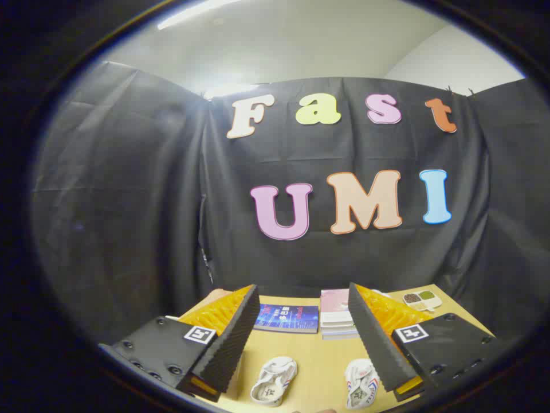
Prompt: Camera distance of the table at (314, 350)? I need it in m. Round it. Leave out the unit.
Response: 0.41

Prompt: How far is the point at (354, 221) from me, looking through this camera? I need it in m. Round it. Leave out the unit.
Response: 0.83

Prompt: The blue book at (287, 317) is how far from the camera? I need it in m. Round it. Leave out the unit.
Response: 0.58

Prompt: Could you work out the distance between the small tray at (421, 299) and the point at (227, 115)? I need it in m. Round it. Leave out the unit.
Response: 1.51

Prompt: Less than 1 m between the lens and the small tray at (421, 299)? Reply YES or NO.
Response: YES.

Prompt: Checking: how far is the point at (450, 260) from my camera right now? I need it in m. Round it. Leave out the unit.
Response: 0.62

Prompt: Depth to the point at (435, 207), please. I need it in m. Round it. Leave out the unit.
Response: 0.69

